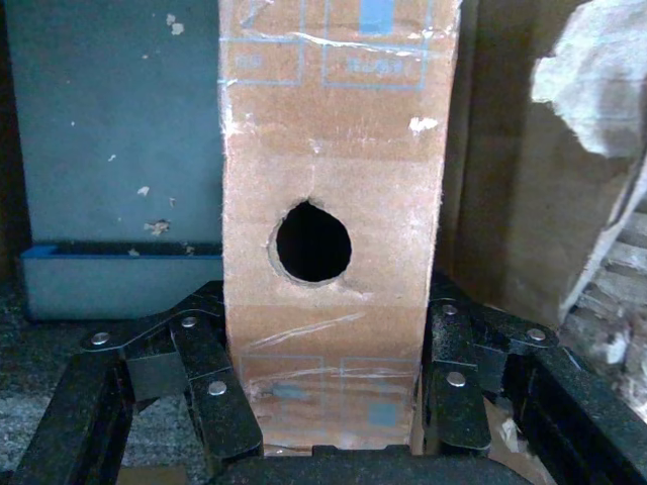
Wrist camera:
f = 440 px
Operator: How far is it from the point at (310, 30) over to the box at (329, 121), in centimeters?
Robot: 1.9 centimeters
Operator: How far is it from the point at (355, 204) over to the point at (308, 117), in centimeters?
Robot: 2.2 centimeters
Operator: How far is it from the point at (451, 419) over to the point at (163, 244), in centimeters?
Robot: 19.0 centimeters
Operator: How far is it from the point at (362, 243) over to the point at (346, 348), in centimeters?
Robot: 2.8 centimeters
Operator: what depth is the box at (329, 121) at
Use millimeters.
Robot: 97 millimeters
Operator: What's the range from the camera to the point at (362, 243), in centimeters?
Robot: 10.5 centimeters
